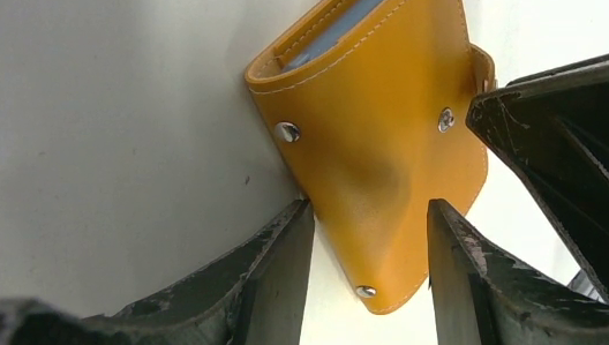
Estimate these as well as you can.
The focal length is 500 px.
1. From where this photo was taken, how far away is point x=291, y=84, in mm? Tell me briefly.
Looking through the camera, point x=291, y=84 is about 120mm away.
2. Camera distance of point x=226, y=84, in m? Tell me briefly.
Point x=226, y=84 lies at roughly 0.13m from the camera.
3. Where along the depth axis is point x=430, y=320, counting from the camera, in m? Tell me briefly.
In camera coordinates, point x=430, y=320 has a depth of 0.24m.
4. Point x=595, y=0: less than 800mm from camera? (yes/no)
yes
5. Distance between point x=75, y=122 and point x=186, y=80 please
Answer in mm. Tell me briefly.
The estimated distance from point x=186, y=80 to point x=75, y=122 is 26mm.
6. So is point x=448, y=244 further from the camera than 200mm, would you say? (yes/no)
no
